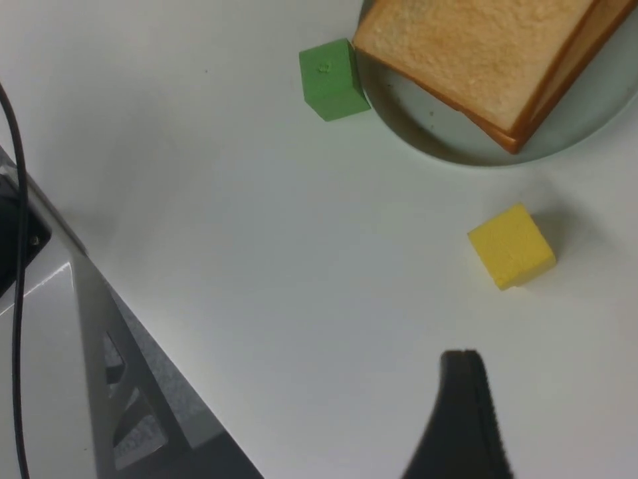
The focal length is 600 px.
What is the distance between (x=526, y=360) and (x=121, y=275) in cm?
29.6

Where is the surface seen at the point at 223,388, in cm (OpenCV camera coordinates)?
(-6.4, 10.0, 41.2)

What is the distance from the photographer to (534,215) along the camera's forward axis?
35.0 cm

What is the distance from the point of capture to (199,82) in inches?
18.48

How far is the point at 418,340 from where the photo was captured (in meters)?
0.365

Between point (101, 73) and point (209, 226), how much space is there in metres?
0.172

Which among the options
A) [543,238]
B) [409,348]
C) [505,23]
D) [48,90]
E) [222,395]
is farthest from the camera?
[48,90]

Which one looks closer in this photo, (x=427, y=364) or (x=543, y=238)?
(x=543, y=238)

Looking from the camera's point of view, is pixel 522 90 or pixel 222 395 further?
pixel 222 395

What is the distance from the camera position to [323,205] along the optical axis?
1.338 ft

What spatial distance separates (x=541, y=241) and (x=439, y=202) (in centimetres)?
8.0

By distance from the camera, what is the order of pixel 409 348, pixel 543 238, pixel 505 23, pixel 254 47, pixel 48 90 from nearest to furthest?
pixel 543 238 → pixel 505 23 → pixel 409 348 → pixel 254 47 → pixel 48 90

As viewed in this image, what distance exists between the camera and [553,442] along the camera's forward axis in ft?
1.062

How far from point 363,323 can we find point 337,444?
0.076 meters

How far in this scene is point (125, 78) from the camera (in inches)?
19.62

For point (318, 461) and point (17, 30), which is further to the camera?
point (17, 30)

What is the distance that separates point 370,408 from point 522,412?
9.1cm

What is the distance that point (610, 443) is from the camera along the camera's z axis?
0.312 meters

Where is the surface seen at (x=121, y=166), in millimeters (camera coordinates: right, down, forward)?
(-151, -56, 483)

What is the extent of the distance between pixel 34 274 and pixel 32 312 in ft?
0.096

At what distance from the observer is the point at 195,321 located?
0.431 m

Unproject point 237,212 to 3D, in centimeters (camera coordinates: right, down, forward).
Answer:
(-5.7, -1.9, 43.4)

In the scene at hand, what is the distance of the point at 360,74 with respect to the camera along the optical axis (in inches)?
15.39
